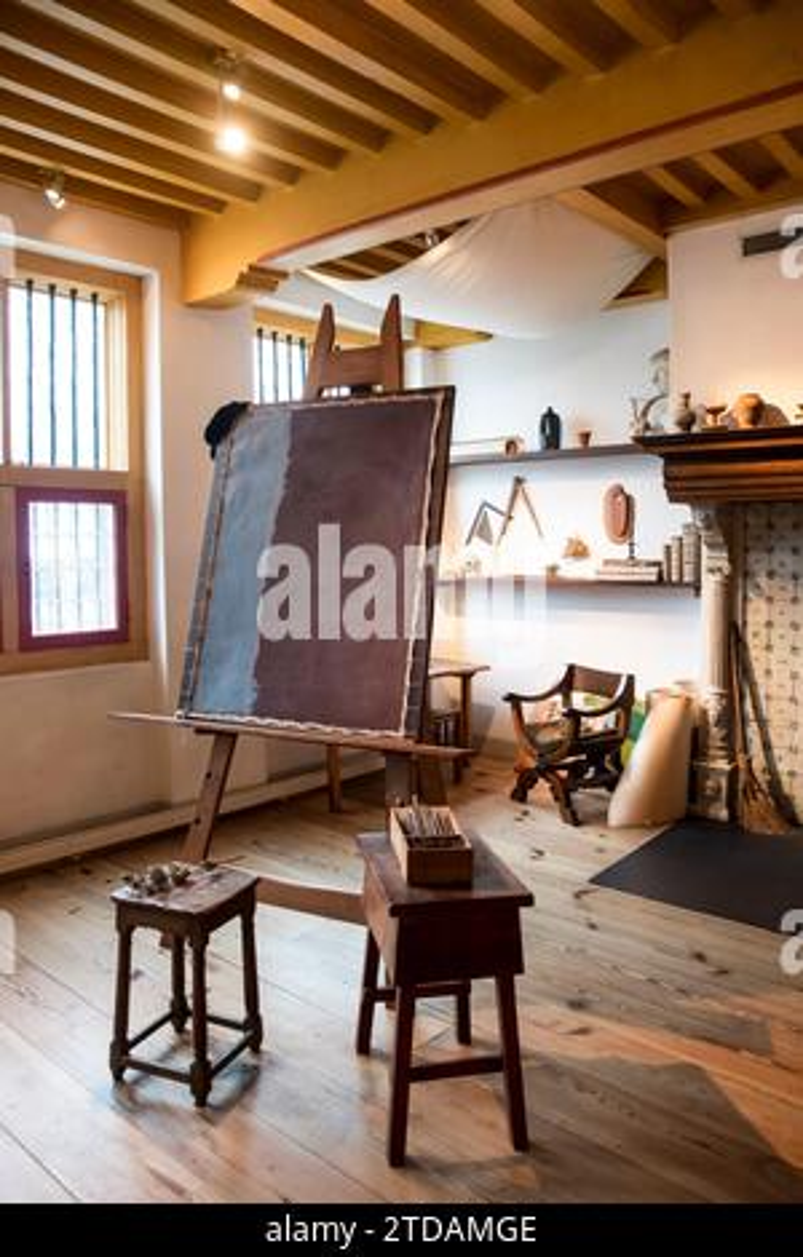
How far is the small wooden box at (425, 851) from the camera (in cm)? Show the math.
Opposite edges: (431, 806), (431, 888)
True size: about 19.1 cm
Size in the image = 888 - 806 = 82 px
Focal length: about 890 px
Depth = focal length * true size / size in the image = 890 * 19.1 / 82 = 207.3 cm
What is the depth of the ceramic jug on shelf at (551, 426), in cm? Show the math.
Opposite edges: (550, 406), (550, 451)
True size: about 27.1 cm
Size in the image = 451 - 406 = 45 px
Depth = focal length * true size / size in the image = 890 * 27.1 / 45 = 536.0 cm
